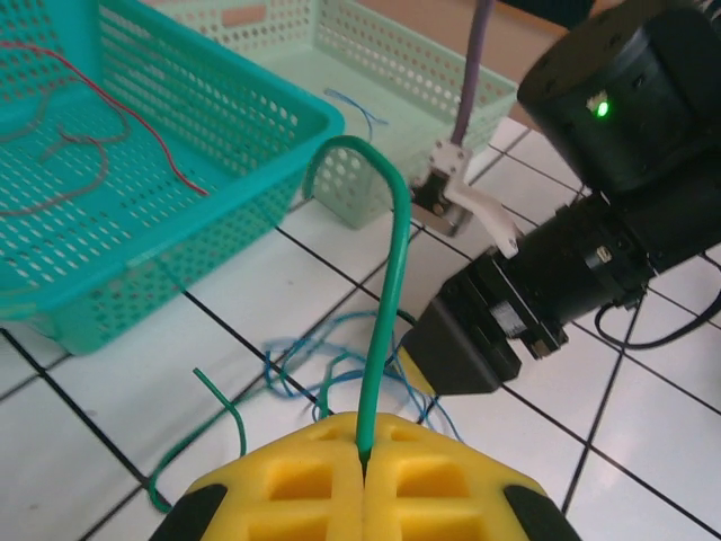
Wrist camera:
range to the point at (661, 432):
0.321 m
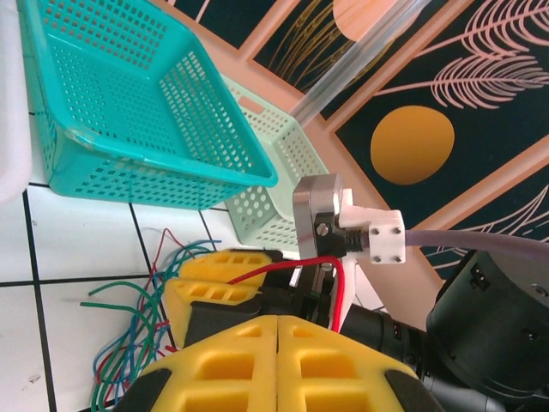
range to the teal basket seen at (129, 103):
0.490 m
